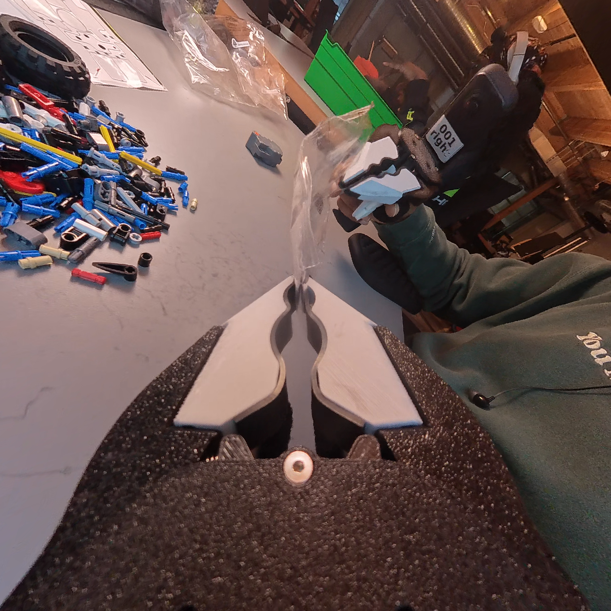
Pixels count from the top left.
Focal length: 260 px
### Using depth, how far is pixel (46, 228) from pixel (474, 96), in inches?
14.1 inches

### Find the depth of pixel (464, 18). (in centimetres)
424.5 centimetres

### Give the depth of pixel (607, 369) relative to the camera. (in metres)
0.235 metres

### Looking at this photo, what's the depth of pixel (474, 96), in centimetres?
24.1 centimetres

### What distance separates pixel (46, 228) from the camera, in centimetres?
15.2 centimetres

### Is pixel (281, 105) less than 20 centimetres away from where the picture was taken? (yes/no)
no

